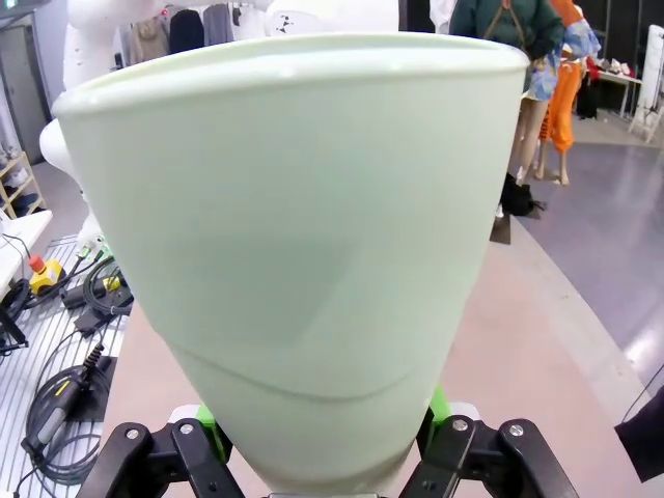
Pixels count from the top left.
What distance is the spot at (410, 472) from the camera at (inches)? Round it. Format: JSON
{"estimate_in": 13}

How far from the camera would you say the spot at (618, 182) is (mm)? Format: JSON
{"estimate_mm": 2563}

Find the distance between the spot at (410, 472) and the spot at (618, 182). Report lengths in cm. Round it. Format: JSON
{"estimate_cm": 341}

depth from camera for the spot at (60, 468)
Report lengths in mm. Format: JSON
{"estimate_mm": 430}

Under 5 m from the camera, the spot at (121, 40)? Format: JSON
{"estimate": true}

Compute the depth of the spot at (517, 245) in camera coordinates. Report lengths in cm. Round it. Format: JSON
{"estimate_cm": 196}

